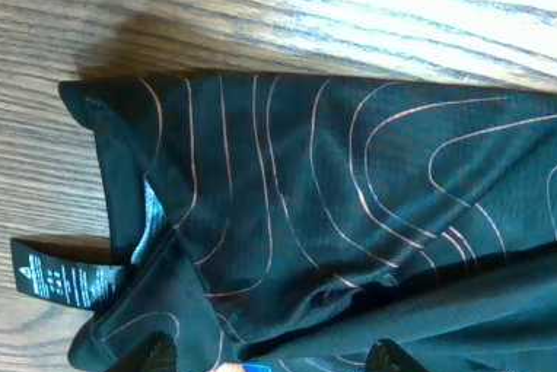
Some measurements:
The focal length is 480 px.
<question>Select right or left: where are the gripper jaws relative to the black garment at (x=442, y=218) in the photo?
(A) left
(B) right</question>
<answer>(A) left</answer>
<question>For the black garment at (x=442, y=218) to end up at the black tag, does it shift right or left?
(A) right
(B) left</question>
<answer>(B) left</answer>
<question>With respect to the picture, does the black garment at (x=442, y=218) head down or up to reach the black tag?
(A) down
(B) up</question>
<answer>(A) down</answer>
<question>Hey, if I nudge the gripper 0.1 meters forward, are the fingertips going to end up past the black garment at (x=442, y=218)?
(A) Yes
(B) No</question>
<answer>(A) Yes</answer>
